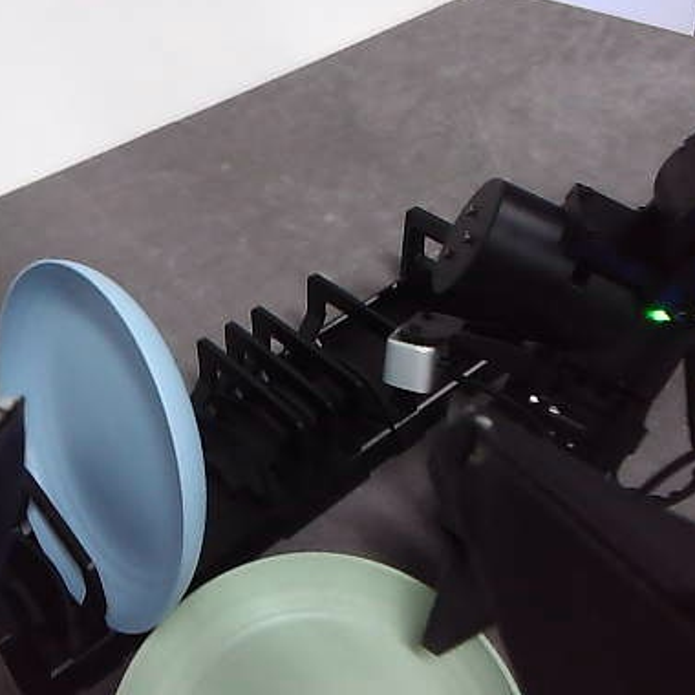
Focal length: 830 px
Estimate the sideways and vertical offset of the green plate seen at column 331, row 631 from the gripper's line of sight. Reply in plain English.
You'd go 51 mm right and 279 mm down.
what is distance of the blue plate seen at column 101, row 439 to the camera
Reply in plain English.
480 mm.
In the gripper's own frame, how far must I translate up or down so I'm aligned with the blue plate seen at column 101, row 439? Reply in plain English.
The up/down move of the end effector in its own frame that lines it up with the blue plate seen at column 101, row 439 is 196 mm down.
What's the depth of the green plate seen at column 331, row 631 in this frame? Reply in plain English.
The green plate seen at column 331, row 631 sits about 453 mm away.
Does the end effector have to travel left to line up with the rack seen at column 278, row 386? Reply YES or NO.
NO.
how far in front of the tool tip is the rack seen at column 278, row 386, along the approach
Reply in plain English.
352 mm.
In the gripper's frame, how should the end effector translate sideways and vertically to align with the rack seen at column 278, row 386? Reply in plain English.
In the gripper frame, pointing the fingers straight at the rack seen at column 278, row 386 calls for a shift of 26 mm right and 186 mm down.
